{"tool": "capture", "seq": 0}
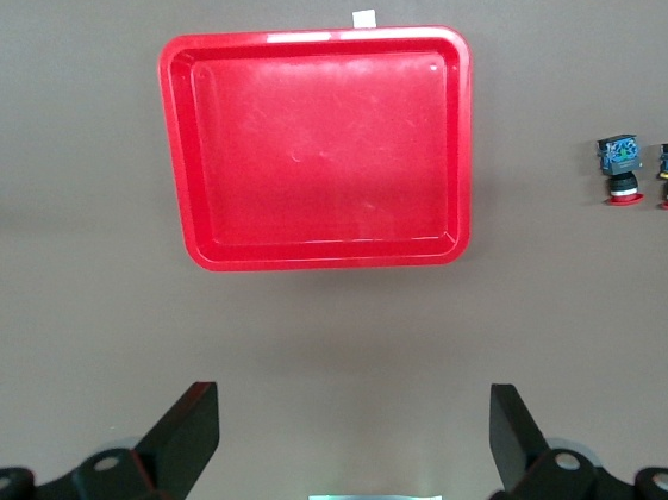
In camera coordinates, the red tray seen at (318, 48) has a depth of 0.491m.
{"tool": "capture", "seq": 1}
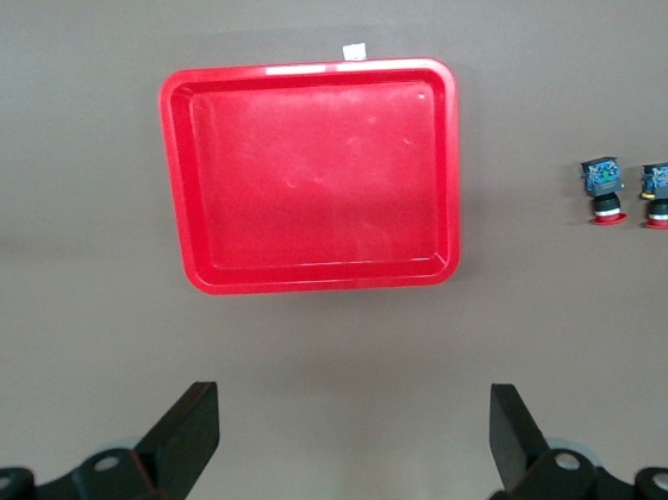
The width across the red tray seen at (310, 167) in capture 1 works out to 0.329m.
